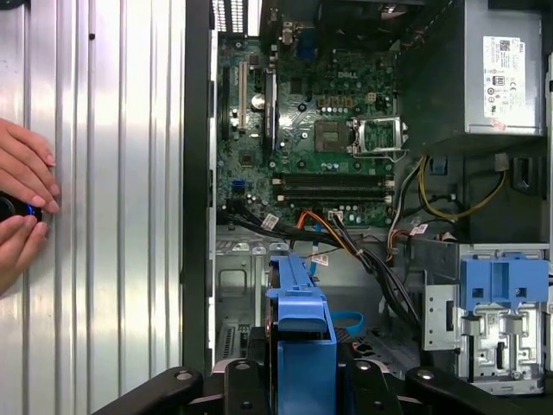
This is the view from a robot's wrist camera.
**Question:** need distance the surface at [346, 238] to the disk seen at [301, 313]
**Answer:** Approximately 282 mm.

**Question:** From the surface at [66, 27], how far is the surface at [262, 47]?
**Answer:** Approximately 260 mm.

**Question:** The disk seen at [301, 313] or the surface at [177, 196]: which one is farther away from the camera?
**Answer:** The surface at [177, 196].

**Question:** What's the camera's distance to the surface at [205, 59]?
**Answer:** Approximately 285 mm.

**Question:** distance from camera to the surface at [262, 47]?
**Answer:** Approximately 445 mm.

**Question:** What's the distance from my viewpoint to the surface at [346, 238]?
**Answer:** Approximately 403 mm.

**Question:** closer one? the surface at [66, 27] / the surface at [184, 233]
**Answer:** The surface at [184, 233].

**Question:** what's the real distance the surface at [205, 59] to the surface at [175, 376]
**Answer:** Approximately 253 mm.

